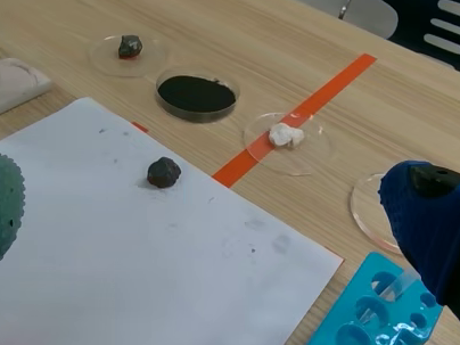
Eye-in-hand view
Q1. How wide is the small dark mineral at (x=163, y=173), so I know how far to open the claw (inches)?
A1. To grasp the small dark mineral at (x=163, y=173), the gripper must open about 0.9 inches.

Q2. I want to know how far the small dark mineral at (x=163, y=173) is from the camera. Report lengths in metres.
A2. The small dark mineral at (x=163, y=173) is at a depth of 0.367 metres.

